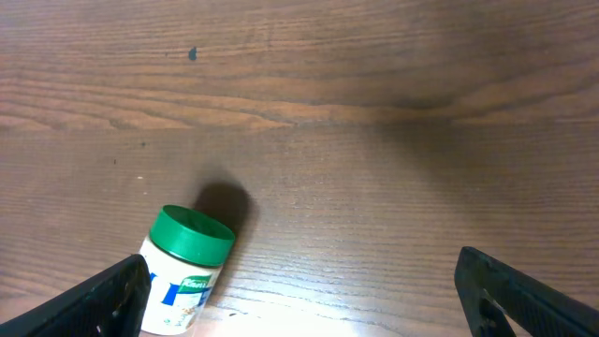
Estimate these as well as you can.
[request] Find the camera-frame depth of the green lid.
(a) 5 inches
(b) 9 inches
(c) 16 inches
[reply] (b) 9 inches
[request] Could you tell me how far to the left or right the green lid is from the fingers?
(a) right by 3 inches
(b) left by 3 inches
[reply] (b) left by 3 inches
